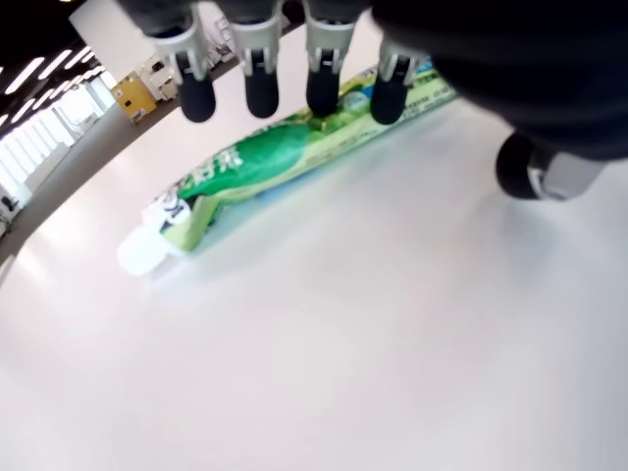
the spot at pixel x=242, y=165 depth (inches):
5.5
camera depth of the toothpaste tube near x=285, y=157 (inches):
5.6
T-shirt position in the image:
not in frame
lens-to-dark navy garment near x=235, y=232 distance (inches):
dark navy garment not visible
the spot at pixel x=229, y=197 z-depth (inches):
5.8
